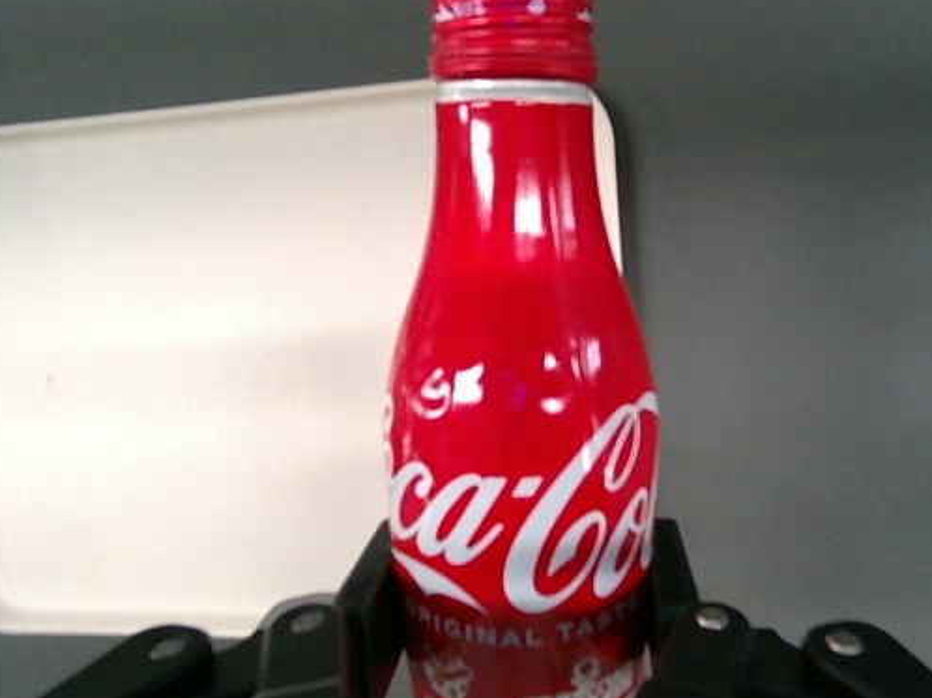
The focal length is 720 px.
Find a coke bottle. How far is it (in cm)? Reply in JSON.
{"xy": [519, 418], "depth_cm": 10.6}
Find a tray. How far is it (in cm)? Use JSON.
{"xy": [165, 382], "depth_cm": 37.3}
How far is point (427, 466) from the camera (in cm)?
11.2
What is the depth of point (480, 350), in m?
0.11
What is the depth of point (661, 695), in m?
0.08
